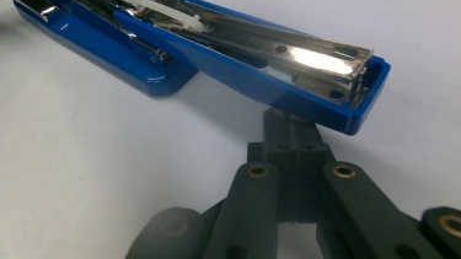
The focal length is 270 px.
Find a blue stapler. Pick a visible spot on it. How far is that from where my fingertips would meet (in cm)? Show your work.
Where the fingertips would meet: at (281, 126), depth: about 11.2 cm
Blue stapler: at (156, 34), depth: about 11.1 cm
Ahead = object depth - fingertip depth = 11.1 - 11.2 = -0.1 cm
Right of the fingertips: about -5.2 cm
Down from the fingertips: about -3.8 cm
Distance = sqrt(ahead^2 + right^2 + down^2) = sqrt((-0.1)^2 + (-5.2)^2 + (-3.8)^2) = 6.4 cm
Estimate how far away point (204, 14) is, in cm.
11.3
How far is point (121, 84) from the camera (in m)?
0.135
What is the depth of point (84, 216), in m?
0.101
